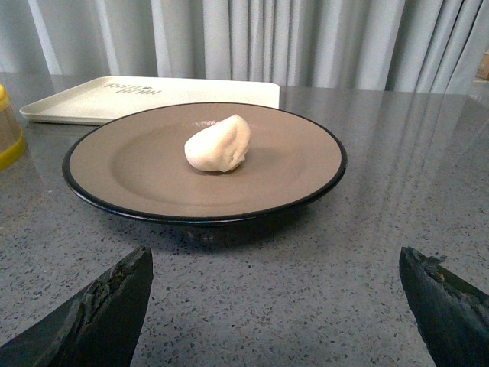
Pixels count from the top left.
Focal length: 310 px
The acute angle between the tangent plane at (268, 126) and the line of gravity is 43°.
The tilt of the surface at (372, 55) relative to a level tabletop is 86°.
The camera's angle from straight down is 60°.
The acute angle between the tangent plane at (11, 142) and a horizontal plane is 89°.
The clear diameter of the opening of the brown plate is 20.1 cm.
